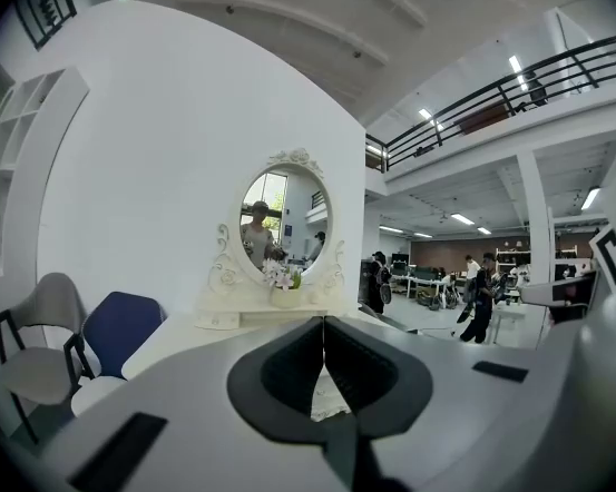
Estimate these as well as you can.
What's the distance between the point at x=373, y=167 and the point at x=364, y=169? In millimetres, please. Approx. 2598 mm
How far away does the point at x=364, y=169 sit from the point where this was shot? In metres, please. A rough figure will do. Approx. 1.01 m
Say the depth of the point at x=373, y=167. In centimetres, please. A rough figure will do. Approx. 314 cm
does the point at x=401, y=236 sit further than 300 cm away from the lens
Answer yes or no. Yes
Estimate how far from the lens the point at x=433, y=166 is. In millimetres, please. Approx. 2109 mm
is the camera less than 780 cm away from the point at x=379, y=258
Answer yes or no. Yes
